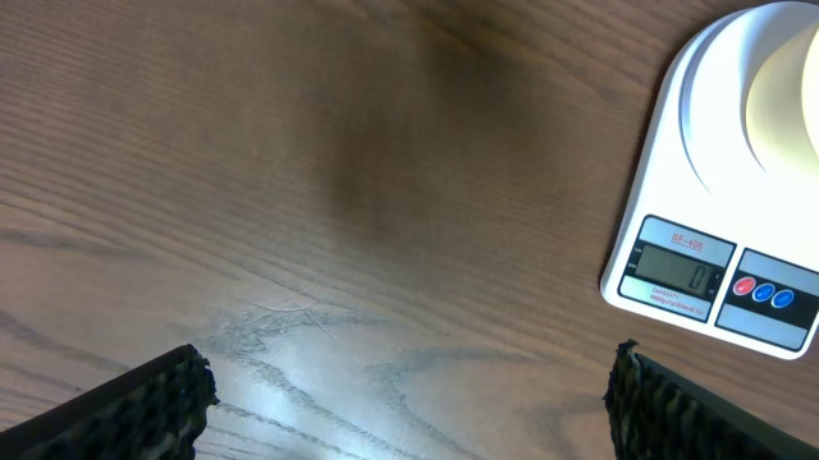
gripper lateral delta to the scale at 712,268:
8 inches to the right
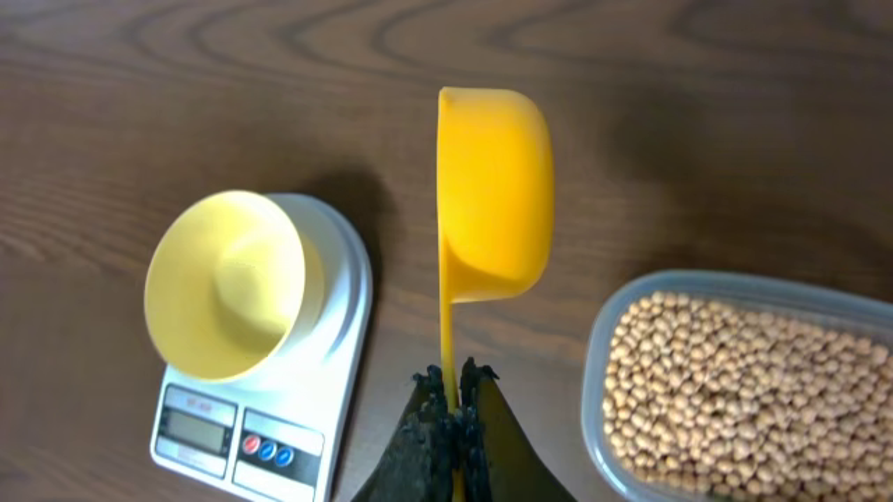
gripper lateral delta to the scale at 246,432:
6 inches to the left
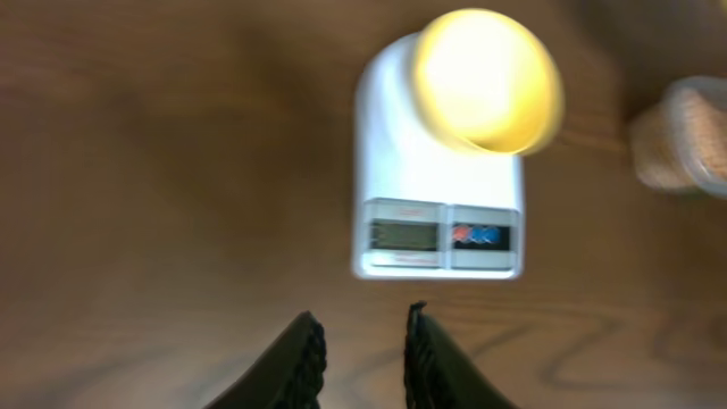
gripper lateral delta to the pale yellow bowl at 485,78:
4 inches to the right
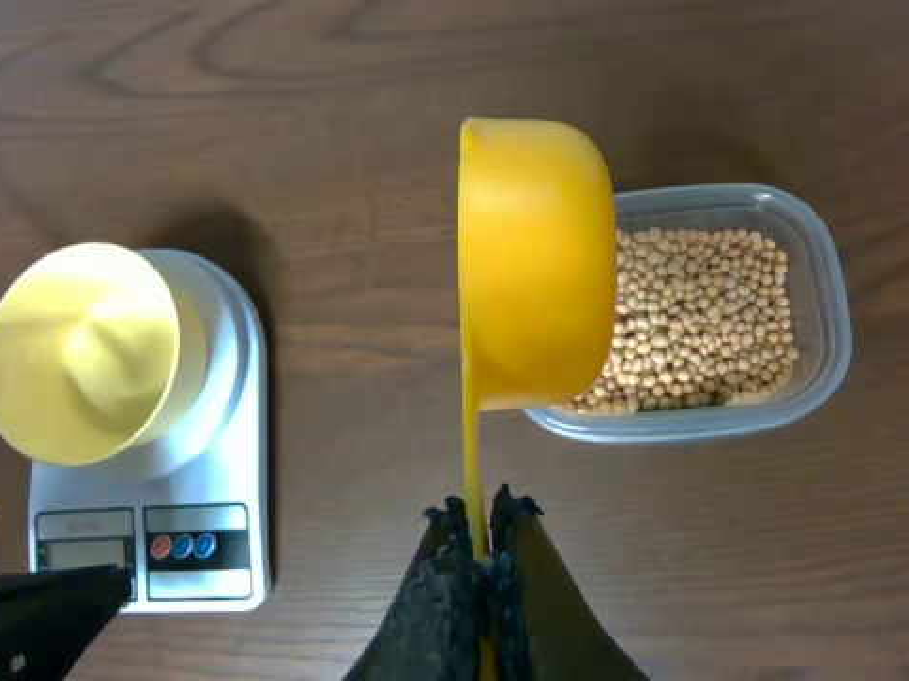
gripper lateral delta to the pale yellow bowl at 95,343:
9 inches to the left
